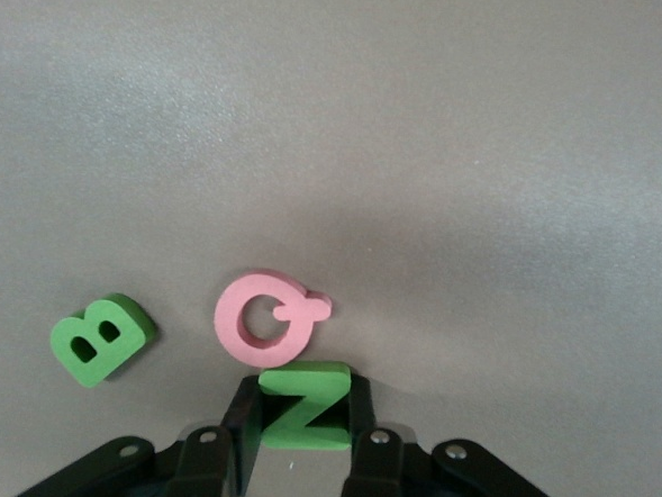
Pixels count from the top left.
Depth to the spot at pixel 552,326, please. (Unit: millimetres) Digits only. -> 151
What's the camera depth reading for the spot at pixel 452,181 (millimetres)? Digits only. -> 146
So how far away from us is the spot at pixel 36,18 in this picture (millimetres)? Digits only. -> 143
